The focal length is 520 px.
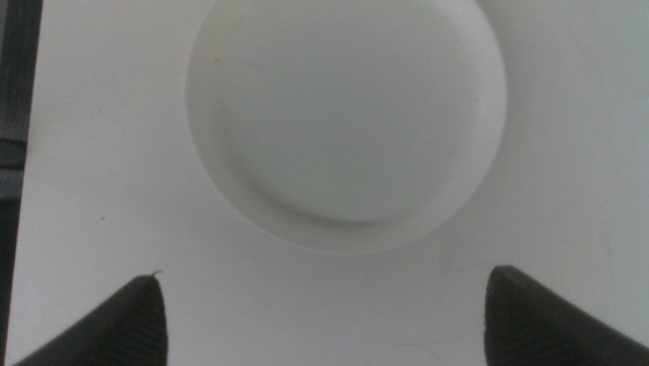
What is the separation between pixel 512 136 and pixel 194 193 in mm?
192

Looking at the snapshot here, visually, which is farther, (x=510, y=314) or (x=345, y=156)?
(x=345, y=156)

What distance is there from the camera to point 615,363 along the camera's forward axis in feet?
0.252

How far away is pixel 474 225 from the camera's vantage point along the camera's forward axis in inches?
12.38

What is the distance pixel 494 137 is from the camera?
0.998ft

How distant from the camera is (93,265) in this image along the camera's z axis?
0.304 meters

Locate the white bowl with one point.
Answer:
(346, 102)

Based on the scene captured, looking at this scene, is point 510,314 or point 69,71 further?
point 69,71

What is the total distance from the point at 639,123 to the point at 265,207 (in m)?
0.228

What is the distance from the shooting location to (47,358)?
0.266ft

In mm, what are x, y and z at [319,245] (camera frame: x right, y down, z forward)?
(-3, 36, 300)

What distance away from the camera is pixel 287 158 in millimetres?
310

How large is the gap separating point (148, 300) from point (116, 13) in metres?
0.252

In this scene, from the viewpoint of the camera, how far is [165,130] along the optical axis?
30.6 centimetres

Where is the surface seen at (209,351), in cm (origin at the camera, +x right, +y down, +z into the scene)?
(-6.7, 9.8, 30.7)

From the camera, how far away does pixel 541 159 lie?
31.7cm

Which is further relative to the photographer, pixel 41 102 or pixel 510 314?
pixel 41 102

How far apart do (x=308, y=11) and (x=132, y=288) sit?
24.5 cm
